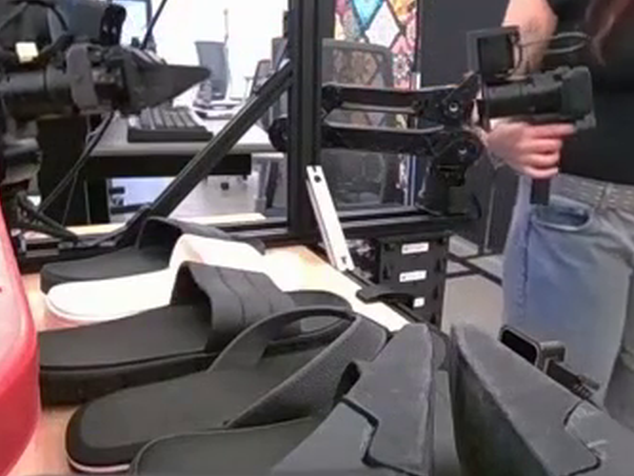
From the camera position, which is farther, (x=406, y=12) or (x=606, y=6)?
(x=406, y=12)

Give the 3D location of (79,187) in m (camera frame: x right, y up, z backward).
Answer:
(-0.423, 0.091, -1.153)

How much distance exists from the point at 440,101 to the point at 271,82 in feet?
0.852

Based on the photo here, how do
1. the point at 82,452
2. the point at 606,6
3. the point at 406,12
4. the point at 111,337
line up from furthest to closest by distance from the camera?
1. the point at 406,12
2. the point at 606,6
3. the point at 111,337
4. the point at 82,452

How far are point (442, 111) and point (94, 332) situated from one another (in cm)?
58.0

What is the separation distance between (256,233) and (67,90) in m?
0.297

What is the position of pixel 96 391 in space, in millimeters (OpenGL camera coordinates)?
(-155, -109, -455)

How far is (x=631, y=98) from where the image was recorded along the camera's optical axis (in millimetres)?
923

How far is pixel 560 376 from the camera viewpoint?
0.431 m

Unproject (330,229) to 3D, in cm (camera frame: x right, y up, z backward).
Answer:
(1.9, 1.1, -77.9)

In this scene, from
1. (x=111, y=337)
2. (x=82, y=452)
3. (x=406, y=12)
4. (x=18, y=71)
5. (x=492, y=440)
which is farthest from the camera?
(x=406, y=12)

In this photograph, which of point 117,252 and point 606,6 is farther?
point 606,6

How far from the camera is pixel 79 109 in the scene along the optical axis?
0.631 metres

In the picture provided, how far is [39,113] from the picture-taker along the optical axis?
0.642m

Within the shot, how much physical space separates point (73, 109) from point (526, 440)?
64.2cm

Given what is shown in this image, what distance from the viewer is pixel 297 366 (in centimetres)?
46.6

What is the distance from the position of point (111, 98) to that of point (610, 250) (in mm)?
783

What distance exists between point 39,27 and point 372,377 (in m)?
0.654

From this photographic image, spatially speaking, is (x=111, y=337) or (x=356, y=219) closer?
(x=111, y=337)

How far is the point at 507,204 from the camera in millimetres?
3287

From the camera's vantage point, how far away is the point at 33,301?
622 millimetres

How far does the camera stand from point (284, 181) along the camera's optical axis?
87.0 cm

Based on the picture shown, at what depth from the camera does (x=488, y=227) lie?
344.2 centimetres
